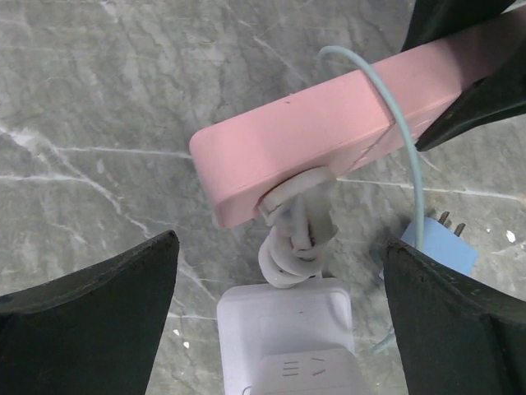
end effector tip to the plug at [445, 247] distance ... 10.9 centimetres
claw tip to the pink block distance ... 5.2 centimetres
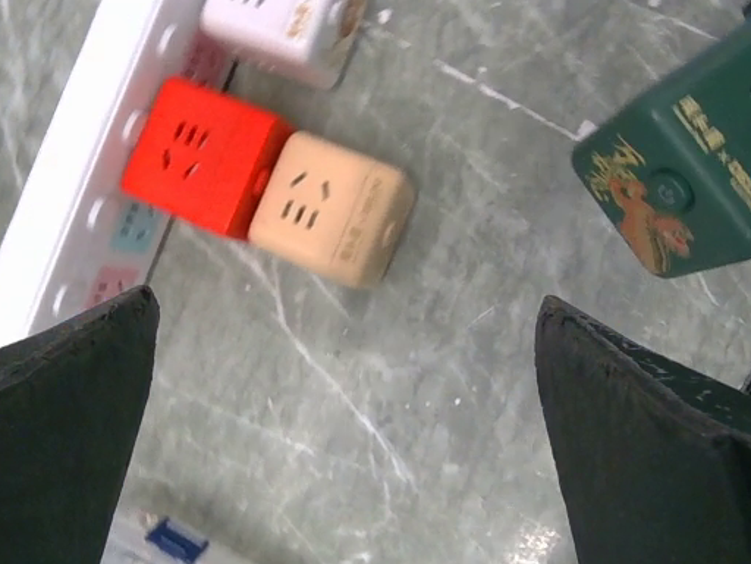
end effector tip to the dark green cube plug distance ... 11.6 centimetres
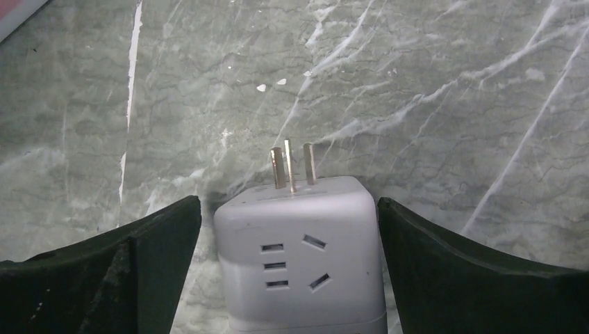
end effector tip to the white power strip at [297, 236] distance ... 5.0 centimetres
